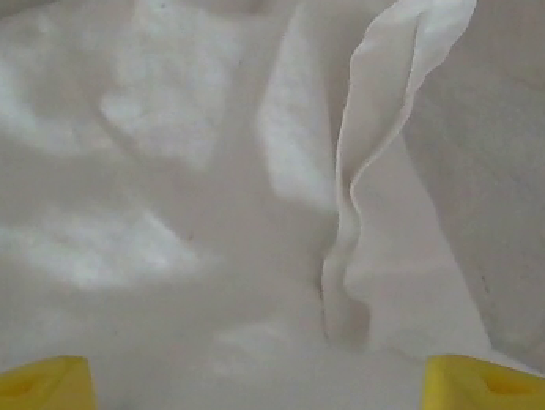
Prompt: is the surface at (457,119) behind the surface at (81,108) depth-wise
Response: Yep

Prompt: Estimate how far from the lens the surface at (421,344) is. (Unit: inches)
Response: Roughly 10.5 inches

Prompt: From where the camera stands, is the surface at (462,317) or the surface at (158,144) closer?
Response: The surface at (158,144)

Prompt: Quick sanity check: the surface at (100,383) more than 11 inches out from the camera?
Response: Nope

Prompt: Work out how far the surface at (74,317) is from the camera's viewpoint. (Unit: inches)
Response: Roughly 6.9 inches

